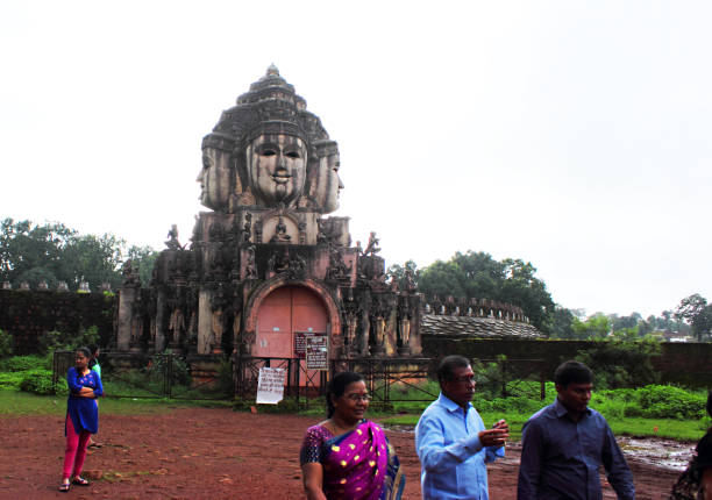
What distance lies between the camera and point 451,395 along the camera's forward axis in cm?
389

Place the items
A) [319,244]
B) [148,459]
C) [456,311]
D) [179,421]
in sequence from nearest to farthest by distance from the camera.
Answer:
[148,459]
[179,421]
[319,244]
[456,311]

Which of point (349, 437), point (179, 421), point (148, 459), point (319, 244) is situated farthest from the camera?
point (319, 244)

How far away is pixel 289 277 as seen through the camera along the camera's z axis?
17.5m

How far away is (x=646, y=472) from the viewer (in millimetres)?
9344

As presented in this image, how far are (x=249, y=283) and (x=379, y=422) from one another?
6129mm

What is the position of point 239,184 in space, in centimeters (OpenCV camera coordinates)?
(-456, -256, 2277)

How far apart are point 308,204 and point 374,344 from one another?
6240 millimetres

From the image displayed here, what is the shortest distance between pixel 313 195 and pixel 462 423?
20075mm

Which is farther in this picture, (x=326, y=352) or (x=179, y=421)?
(x=326, y=352)

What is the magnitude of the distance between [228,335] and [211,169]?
733 cm

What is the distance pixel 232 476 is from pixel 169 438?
3.18 m

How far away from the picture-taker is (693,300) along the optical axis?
205 ft

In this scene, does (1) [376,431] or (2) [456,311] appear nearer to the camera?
(1) [376,431]

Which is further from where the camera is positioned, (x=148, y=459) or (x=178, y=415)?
(x=178, y=415)

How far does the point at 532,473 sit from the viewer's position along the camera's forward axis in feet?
12.1

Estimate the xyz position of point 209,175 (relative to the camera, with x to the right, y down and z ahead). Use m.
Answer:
(-5.74, -2.95, 22.94)

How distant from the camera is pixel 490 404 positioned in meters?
16.1

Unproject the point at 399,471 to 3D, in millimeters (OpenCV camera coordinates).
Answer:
(296, 1504, 3959)

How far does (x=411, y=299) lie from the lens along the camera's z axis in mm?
21609

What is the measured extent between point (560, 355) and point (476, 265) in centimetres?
3816

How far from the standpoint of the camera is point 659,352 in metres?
22.7

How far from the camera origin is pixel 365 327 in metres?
19.9
